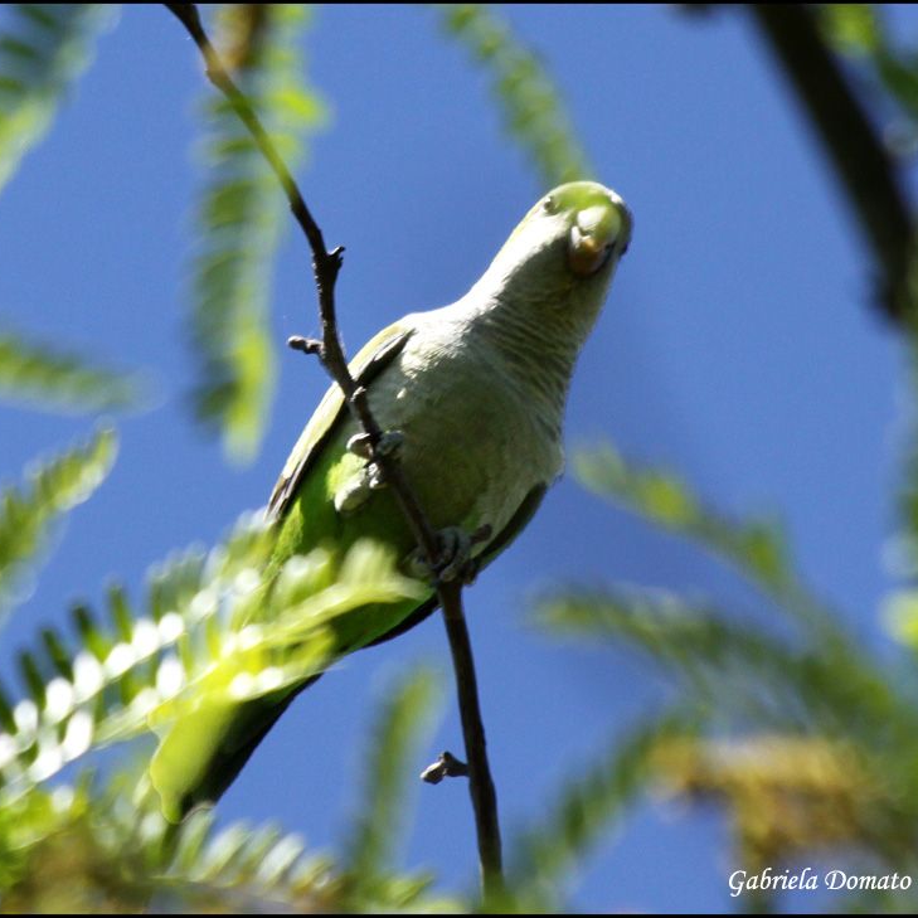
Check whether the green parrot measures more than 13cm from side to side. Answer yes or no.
No.
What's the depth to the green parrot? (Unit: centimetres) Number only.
70.3
